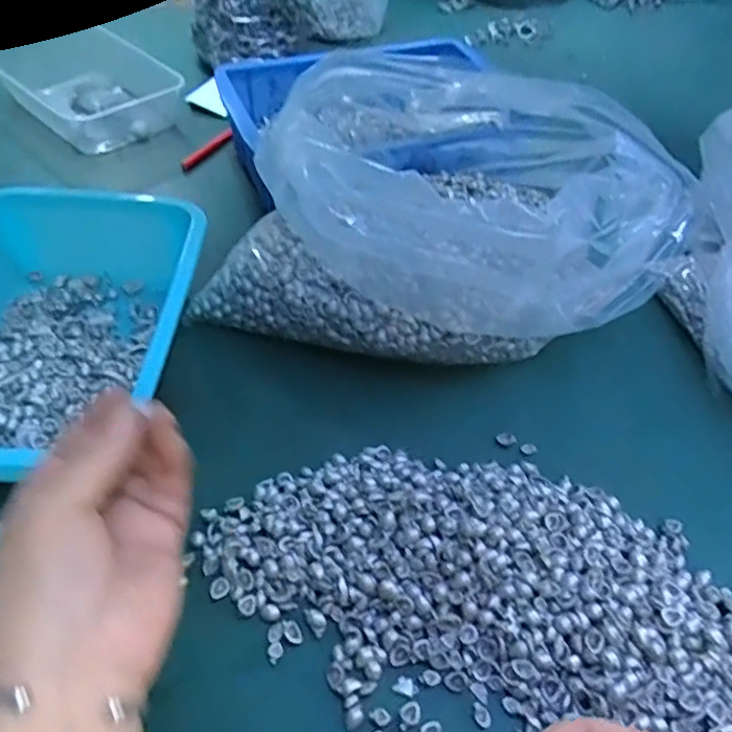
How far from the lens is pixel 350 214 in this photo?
41.5 cm

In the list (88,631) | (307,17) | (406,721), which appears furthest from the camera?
(307,17)

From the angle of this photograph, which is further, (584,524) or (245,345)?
(245,345)

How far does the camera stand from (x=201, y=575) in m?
0.395

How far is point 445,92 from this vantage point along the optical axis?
0.479m

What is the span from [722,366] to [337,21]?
71.6 cm

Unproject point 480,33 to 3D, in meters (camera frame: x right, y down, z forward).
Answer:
(0.169, -0.491, 0.949)

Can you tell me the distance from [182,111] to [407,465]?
21.69 inches

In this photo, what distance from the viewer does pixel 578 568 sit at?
0.386 m

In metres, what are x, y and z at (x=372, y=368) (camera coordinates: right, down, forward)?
(0.006, 0.002, 0.541)

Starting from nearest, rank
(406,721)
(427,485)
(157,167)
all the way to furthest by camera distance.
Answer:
(406,721), (427,485), (157,167)

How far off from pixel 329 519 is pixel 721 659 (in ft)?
0.783

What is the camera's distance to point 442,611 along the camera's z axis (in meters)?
0.377

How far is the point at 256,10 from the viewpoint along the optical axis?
2.548ft

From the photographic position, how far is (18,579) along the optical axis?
220 millimetres

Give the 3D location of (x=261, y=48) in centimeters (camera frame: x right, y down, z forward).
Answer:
(-13.0, -39.6, 80.1)

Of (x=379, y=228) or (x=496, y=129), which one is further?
(x=496, y=129)

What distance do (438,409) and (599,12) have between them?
0.855 meters

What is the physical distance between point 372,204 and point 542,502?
22.3 centimetres

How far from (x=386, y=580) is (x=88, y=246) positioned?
38.8 centimetres

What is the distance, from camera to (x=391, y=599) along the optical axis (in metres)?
0.382

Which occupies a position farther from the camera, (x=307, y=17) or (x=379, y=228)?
(x=307, y=17)

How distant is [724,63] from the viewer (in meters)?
1.029
